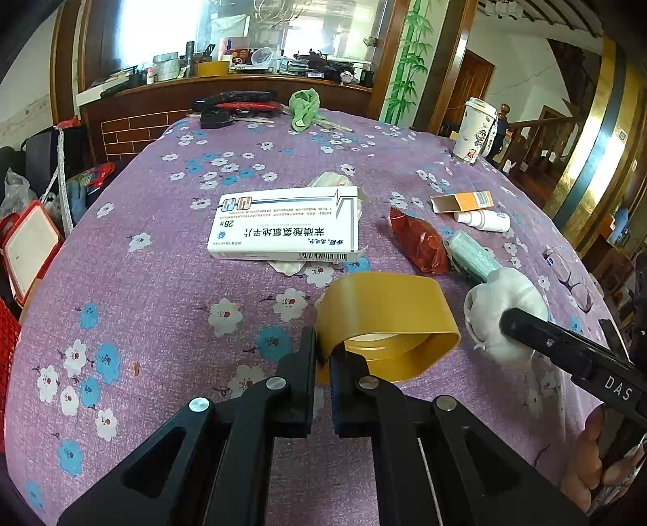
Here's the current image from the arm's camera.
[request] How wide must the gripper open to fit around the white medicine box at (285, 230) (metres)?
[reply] 0.055m.
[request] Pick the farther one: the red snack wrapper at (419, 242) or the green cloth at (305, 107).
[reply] The green cloth.
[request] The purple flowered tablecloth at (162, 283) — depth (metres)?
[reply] 0.155m.
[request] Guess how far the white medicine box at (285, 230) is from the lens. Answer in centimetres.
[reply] 17.0cm.
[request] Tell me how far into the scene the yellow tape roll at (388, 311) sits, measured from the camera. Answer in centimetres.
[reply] 9.3cm.
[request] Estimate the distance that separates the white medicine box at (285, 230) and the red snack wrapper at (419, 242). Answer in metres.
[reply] 0.112m.
